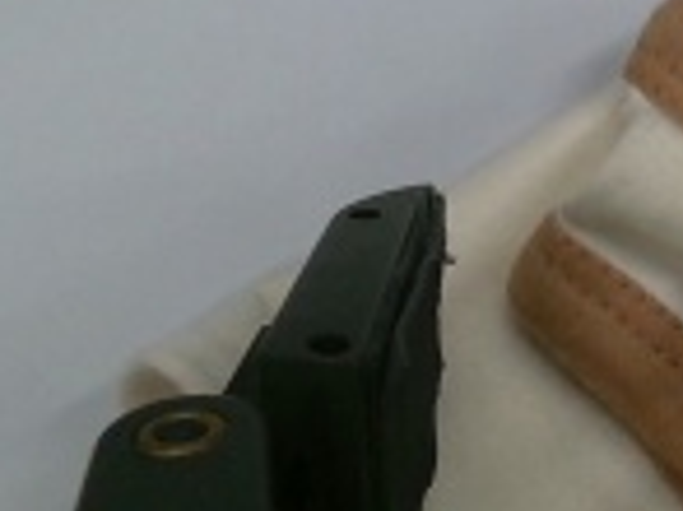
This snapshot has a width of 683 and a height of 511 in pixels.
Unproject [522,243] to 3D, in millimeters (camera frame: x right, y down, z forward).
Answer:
(19, -1, 104)

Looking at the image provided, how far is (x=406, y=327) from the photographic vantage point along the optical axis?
8.0 cm

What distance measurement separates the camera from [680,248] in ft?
0.324

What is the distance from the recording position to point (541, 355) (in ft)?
0.322

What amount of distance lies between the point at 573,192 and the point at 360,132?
0.032 meters

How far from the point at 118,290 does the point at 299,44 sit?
39 mm

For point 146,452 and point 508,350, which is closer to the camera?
point 146,452

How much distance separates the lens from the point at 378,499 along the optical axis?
0.074 meters

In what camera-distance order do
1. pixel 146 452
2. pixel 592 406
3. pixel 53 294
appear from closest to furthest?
pixel 146 452, pixel 592 406, pixel 53 294

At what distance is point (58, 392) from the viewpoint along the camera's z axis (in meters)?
0.113

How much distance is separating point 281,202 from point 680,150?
4.7 cm

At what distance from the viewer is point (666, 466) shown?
92 millimetres

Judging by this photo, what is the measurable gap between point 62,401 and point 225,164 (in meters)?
0.032

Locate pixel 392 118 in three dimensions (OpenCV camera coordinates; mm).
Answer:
(7, -17, 127)

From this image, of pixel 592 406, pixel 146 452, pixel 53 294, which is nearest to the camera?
pixel 146 452

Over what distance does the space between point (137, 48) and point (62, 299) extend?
34 mm

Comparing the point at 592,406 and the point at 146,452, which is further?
the point at 592,406

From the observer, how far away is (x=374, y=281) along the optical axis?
82 millimetres

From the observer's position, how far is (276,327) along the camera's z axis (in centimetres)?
7.8

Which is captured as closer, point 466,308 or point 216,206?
point 466,308

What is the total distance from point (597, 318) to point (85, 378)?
0.178 ft

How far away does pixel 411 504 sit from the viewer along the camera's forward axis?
0.080m

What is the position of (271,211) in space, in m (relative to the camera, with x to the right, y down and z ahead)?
(-0.007, -0.005, 0.122)
